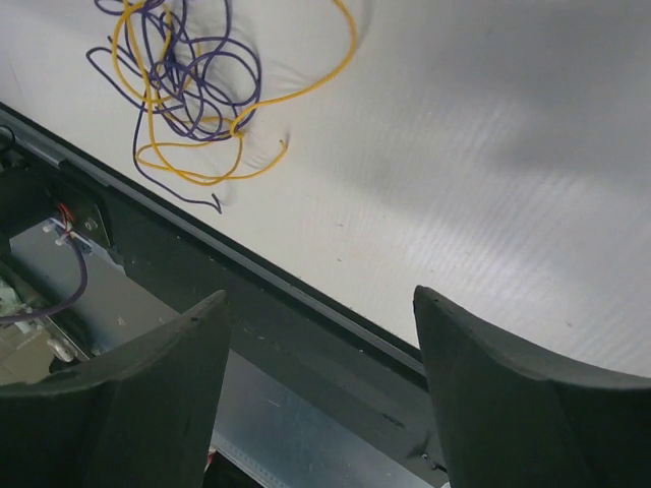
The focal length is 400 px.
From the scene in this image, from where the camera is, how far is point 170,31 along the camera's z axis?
0.730 ft

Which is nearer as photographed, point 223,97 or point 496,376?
point 496,376

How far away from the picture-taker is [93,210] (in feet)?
1.322

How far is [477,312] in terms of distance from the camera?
0.227 meters

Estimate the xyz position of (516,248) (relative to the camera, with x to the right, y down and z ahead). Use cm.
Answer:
(9.2, 0.0, 19.1)

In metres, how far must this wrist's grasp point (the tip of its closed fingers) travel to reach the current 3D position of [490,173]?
0.095

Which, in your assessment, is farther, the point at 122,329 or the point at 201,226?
the point at 122,329

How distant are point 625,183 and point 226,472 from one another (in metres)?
0.824

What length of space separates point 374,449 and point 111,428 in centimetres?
37.4

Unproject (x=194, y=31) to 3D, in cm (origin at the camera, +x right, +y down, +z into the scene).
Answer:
(-7.3, -12.0, 21.6)

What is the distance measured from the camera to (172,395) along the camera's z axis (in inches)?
3.55

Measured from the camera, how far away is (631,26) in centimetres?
12.5

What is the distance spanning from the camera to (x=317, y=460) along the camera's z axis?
49.5cm

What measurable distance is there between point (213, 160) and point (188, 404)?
0.203 m

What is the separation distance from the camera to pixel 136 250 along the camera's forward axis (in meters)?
0.414

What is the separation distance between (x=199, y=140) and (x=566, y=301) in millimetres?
233

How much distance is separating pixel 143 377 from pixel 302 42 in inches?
6.58

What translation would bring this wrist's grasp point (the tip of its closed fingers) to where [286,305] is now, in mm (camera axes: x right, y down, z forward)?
(-32, 28, 177)

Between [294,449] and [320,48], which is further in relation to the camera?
[294,449]

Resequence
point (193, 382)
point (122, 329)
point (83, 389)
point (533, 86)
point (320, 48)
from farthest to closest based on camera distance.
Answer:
point (122, 329) > point (320, 48) > point (533, 86) > point (193, 382) > point (83, 389)

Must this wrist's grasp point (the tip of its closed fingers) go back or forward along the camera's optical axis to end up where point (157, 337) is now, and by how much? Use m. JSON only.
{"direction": "back", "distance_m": 0.051}

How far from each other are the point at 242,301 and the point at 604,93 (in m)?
0.298

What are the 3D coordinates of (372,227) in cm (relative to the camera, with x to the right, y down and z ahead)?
(2.7, -1.3, 23.1)

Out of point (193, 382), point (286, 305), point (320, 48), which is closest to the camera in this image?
point (193, 382)

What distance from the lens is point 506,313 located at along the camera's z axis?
21.6 centimetres

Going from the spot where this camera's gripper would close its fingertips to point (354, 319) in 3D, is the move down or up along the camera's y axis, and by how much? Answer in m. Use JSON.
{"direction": "down", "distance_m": 0.034}

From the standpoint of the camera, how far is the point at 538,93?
14.9 centimetres
